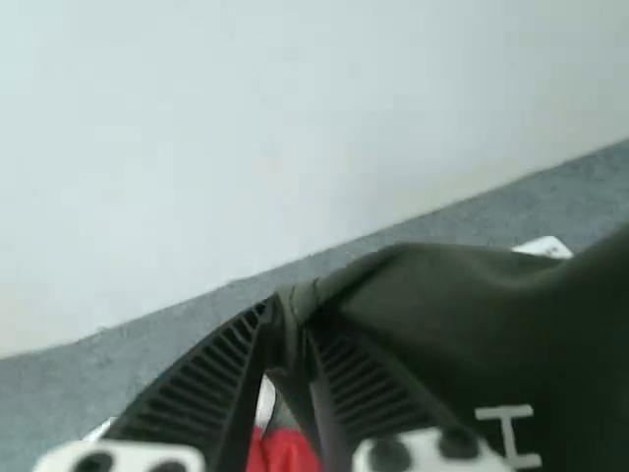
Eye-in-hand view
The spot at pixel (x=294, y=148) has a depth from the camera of 19 inches.
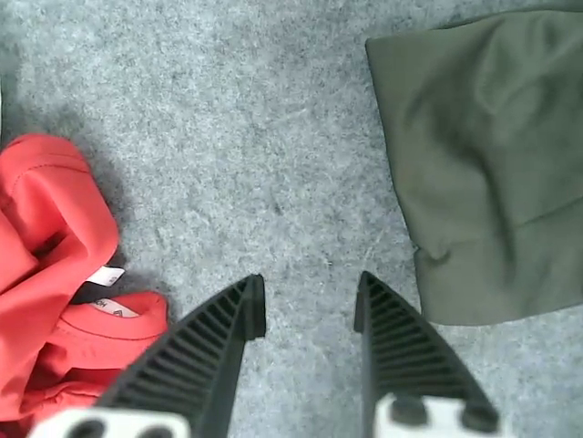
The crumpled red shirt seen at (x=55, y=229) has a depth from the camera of 9 inches.
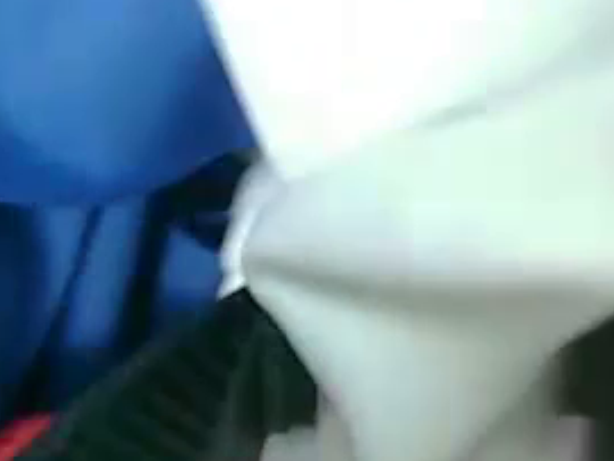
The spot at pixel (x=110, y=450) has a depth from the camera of 4 inches.
